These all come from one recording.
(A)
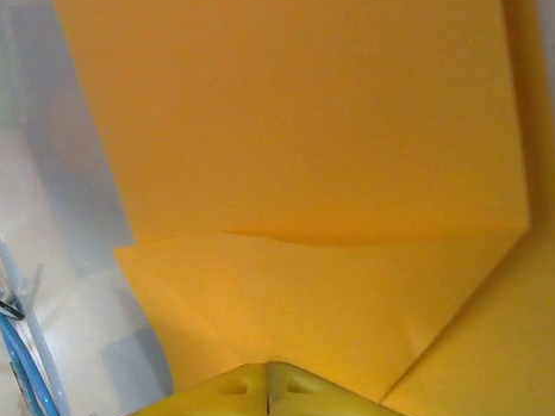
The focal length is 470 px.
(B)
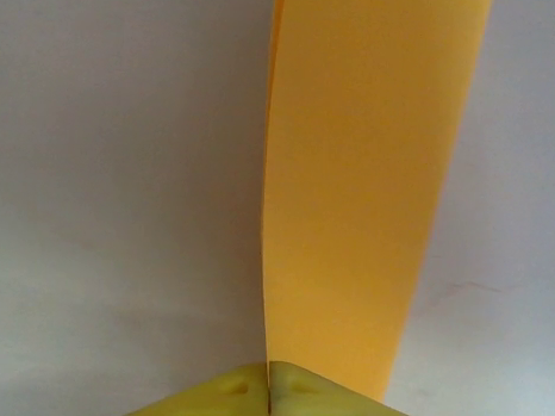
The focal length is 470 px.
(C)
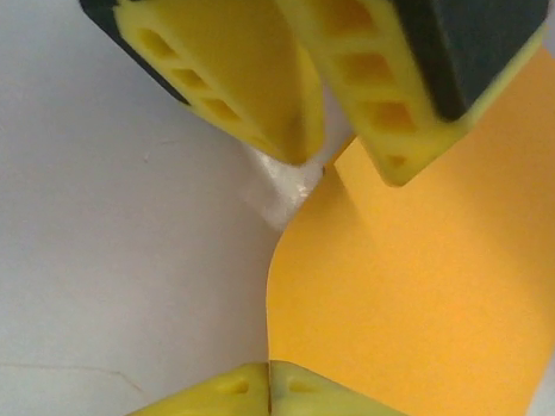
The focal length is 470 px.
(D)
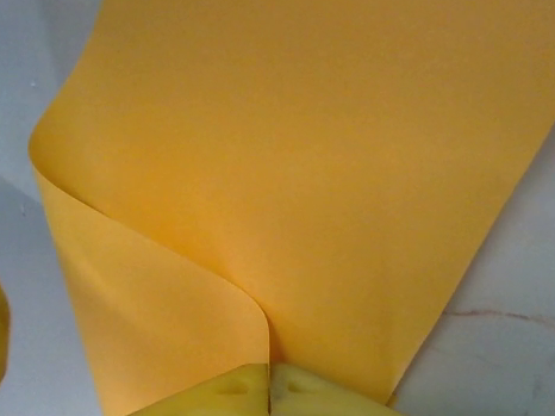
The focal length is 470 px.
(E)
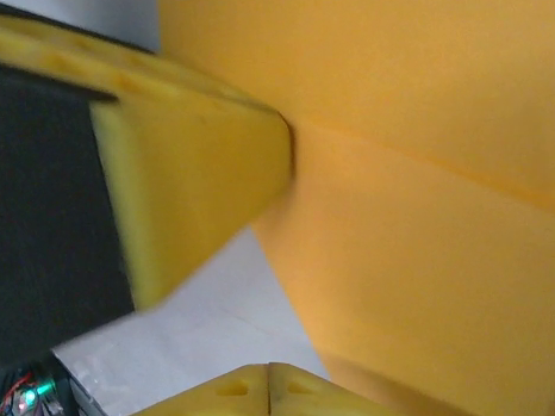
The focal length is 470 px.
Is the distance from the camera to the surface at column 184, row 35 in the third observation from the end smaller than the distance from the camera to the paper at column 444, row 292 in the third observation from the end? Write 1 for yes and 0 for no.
1

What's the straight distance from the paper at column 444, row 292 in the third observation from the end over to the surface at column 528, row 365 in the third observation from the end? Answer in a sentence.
Taking depth into account, the paper at column 444, row 292 in the third observation from the end and the surface at column 528, row 365 in the third observation from the end are 3.8 centimeters apart.

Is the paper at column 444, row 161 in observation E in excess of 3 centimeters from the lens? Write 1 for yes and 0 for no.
1

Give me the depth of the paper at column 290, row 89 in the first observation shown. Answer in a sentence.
The estimated depth of the paper at column 290, row 89 in the first observation shown from the camera is 6.8 centimeters.

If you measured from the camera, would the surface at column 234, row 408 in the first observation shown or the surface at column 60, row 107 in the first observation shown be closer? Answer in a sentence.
From the camera's viewpoint, the closer of the surface at column 234, row 408 in the first observation shown and the surface at column 60, row 107 in the first observation shown is the surface at column 234, row 408 in the first observation shown.

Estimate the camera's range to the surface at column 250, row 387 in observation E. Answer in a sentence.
The surface at column 250, row 387 in observation E is at a depth of 7.9 centimeters.

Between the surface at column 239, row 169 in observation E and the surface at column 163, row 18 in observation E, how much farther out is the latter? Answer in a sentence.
Seen from the camera, the surface at column 163, row 18 in observation E lies further off than the surface at column 239, row 169 in observation E by about 2.7 centimeters.

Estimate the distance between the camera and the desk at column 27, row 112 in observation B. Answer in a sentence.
The camera is separated from the desk at column 27, row 112 in observation B by 11.7 centimeters.

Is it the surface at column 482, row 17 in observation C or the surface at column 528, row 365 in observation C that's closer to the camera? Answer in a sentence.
Checking the surface at column 482, row 17 in observation C against the surface at column 528, row 365 in observation C, the one with less depth is the surface at column 482, row 17 in observation C.

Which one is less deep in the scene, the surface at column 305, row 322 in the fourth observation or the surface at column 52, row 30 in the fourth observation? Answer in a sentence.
Comparing the surface at column 305, row 322 in the fourth observation and the surface at column 52, row 30 in the fourth observation, the smaller distance from the camera belongs to the surface at column 305, row 322 in the fourth observation.

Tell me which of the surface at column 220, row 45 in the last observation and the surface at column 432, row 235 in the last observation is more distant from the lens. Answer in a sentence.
Between the surface at column 220, row 45 in the last observation and the surface at column 432, row 235 in the last observation, the object deeper in the scene is the surface at column 220, row 45 in the last observation.

